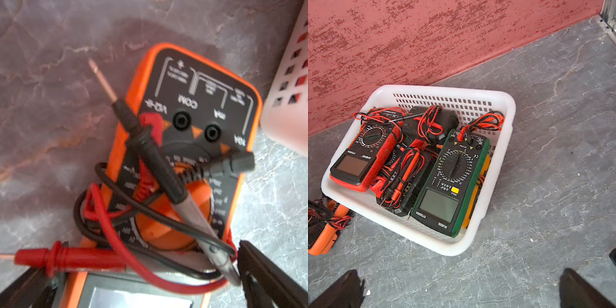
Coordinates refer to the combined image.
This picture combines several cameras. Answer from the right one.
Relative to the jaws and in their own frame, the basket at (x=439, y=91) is 37 mm left, 30 mm up and 369 mm forward.
